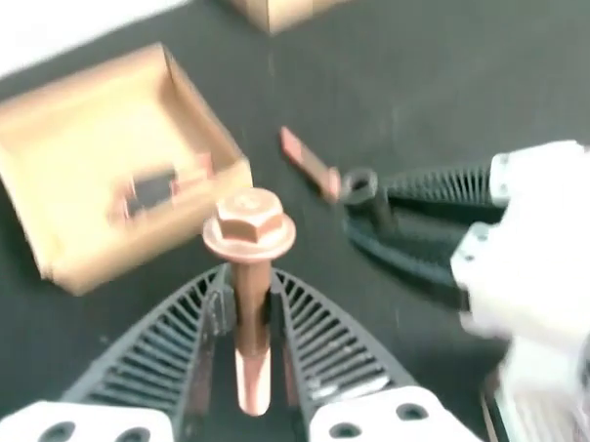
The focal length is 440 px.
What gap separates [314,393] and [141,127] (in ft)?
1.274

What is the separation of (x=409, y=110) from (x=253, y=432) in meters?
0.326

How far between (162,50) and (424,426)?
498 millimetres

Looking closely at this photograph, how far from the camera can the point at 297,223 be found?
375mm

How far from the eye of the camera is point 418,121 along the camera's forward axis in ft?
1.442

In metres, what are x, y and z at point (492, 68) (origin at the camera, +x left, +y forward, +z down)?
(-0.214, 0.484, -0.165)

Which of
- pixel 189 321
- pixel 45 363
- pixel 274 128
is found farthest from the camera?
pixel 274 128

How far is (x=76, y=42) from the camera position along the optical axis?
0.489 m

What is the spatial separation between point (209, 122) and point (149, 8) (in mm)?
223

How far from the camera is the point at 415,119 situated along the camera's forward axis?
441 mm

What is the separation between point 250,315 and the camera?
0.125 meters

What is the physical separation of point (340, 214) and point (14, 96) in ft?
1.161

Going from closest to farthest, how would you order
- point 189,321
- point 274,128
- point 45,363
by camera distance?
point 189,321 → point 45,363 → point 274,128

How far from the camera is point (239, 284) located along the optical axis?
11.8cm

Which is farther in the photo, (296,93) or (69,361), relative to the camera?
(296,93)

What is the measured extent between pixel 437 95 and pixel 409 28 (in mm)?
110

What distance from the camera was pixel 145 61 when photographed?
0.430 metres

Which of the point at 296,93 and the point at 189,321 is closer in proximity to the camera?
the point at 189,321

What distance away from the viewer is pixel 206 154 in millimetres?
405

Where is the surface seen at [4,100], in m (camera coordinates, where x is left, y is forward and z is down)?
(0.295, 0.444, -0.123)

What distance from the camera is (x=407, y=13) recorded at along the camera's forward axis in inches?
20.97

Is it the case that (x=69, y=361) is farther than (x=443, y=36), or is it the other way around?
(x=443, y=36)

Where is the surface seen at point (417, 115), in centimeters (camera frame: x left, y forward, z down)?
(-12.2, 44.4, -10.5)
